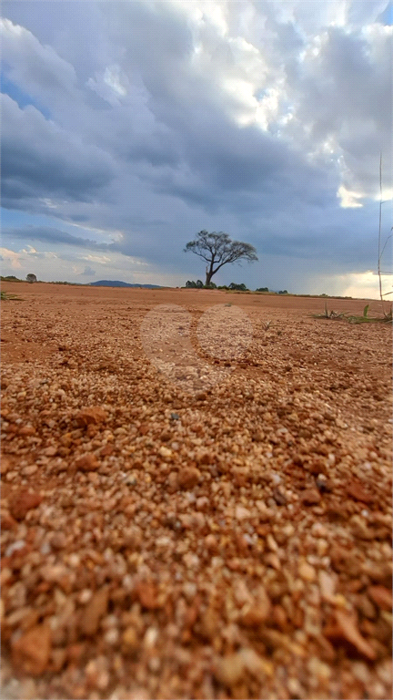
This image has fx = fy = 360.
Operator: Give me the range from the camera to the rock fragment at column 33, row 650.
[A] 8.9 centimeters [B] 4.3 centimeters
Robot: [A] 8.9 centimeters
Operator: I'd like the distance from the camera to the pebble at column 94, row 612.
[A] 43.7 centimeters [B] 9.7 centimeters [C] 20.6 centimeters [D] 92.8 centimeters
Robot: [B] 9.7 centimeters
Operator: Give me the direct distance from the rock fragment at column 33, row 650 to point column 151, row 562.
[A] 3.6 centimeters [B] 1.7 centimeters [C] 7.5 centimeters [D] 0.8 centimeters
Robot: [A] 3.6 centimeters
